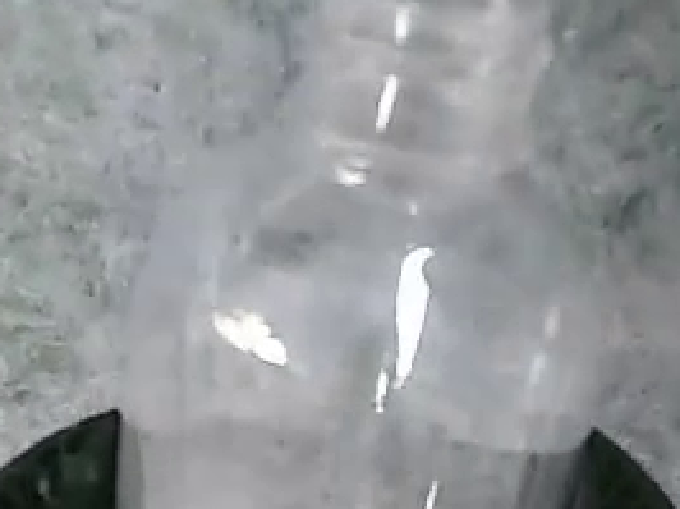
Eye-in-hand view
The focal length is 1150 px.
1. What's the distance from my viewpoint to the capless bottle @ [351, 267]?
0.123m
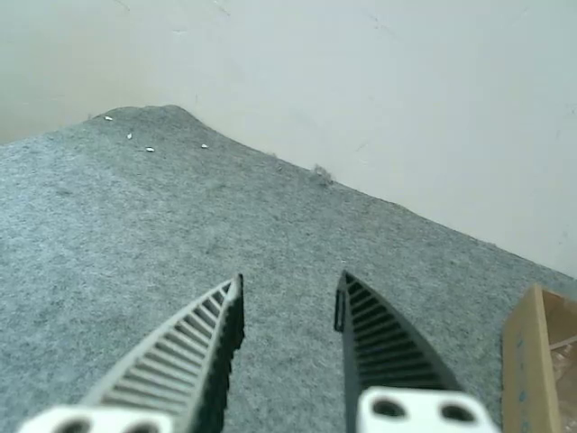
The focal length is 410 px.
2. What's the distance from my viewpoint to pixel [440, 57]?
0.461m
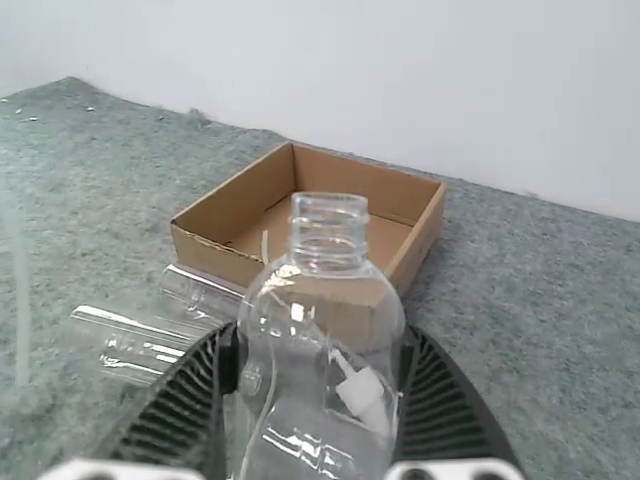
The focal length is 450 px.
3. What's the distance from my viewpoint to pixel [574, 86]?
0.381m
